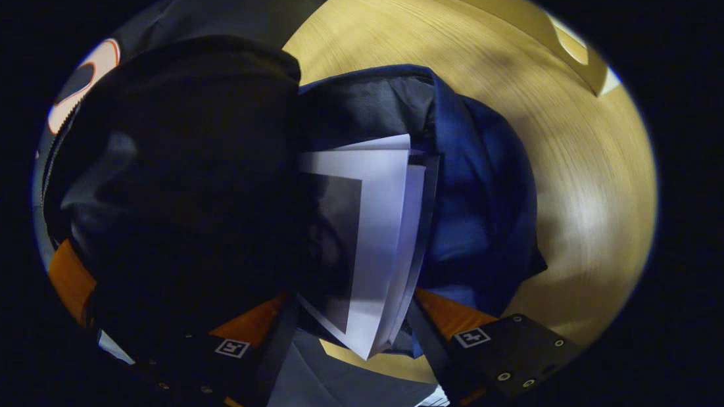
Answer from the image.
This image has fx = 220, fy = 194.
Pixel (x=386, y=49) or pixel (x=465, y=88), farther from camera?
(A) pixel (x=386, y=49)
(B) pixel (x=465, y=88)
(A) pixel (x=386, y=49)
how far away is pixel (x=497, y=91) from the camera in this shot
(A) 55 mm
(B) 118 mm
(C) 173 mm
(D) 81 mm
(B) 118 mm
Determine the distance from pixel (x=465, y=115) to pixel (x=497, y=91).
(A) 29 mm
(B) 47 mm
(B) 47 mm
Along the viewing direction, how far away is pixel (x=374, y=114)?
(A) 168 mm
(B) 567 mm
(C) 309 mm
(A) 168 mm
